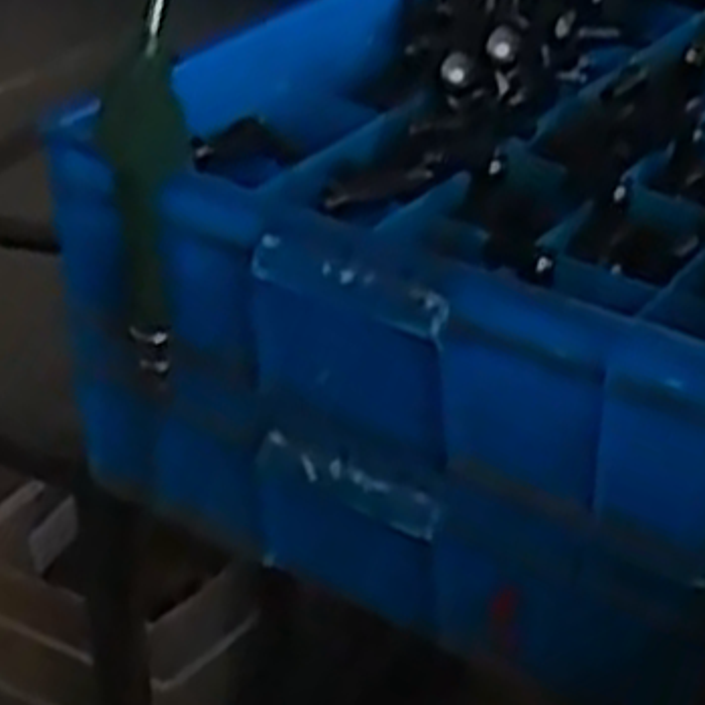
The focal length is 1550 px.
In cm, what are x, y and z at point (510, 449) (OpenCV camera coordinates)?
(7.6, 4.6, 73.9)

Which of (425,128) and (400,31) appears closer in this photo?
(425,128)

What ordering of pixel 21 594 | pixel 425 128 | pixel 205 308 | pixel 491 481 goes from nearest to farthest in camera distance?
pixel 491 481 < pixel 205 308 < pixel 425 128 < pixel 21 594

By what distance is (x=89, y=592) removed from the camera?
4.367ft

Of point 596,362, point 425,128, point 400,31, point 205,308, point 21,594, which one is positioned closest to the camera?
point 596,362

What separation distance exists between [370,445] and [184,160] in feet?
0.57

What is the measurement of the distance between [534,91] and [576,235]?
0.601ft

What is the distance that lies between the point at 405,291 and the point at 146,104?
16.9 cm

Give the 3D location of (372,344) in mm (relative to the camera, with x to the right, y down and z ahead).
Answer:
(10, -4, 763)

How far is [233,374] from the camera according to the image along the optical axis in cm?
84.9

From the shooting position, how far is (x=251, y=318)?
817 mm

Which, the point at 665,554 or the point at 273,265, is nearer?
the point at 665,554

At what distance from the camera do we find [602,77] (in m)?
1.02

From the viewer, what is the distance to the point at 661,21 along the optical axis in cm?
115.9

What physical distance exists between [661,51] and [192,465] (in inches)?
19.55

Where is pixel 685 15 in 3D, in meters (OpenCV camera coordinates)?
(0.248, -0.250, 1.161)

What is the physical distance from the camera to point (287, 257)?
0.78 meters

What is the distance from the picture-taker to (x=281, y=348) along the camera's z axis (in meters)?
0.81

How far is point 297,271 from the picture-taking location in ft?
2.54

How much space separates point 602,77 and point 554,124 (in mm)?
74

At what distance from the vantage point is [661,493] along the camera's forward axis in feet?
2.25

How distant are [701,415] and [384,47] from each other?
1.599 ft

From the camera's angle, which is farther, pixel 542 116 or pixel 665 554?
pixel 542 116
